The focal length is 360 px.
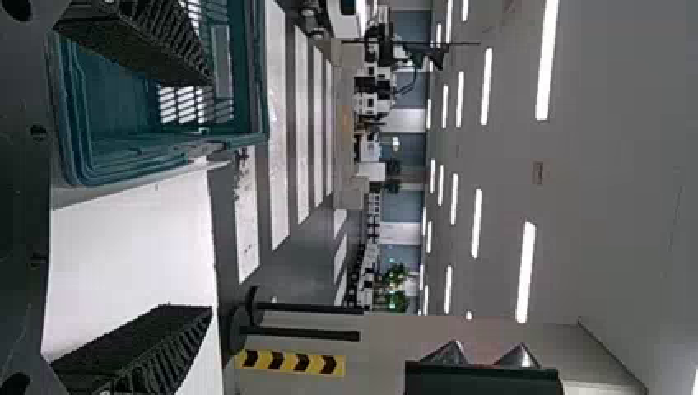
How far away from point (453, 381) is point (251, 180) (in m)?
1.922

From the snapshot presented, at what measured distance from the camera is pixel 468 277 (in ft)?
22.354

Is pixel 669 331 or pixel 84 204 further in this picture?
pixel 669 331

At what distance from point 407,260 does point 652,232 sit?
32.260 feet

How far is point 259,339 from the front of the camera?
264.3cm

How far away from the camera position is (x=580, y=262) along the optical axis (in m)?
3.001

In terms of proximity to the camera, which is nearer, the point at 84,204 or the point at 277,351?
the point at 84,204

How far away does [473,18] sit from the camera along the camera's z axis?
7.179 metres

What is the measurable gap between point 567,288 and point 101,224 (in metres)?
3.663

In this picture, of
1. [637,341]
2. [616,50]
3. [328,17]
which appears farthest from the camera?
[328,17]

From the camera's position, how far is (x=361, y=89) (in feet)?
29.420

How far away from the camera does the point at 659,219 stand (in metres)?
2.153

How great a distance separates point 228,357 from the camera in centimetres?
240.5

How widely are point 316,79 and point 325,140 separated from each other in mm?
1025

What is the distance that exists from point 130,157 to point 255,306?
9.205 ft

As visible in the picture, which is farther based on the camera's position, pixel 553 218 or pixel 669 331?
pixel 553 218

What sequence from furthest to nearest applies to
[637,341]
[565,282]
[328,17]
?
[328,17], [565,282], [637,341]

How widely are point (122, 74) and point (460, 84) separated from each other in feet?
27.676

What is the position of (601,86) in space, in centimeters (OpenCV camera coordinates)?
(198.0, -86.0, 277.4)

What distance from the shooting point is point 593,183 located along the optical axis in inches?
111.98

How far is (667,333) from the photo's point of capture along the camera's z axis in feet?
6.790

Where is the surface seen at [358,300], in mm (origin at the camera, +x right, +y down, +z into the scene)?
(232, 2744, 9360)

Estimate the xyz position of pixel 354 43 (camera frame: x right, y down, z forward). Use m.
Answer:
(0.100, -2.748, 6.419)
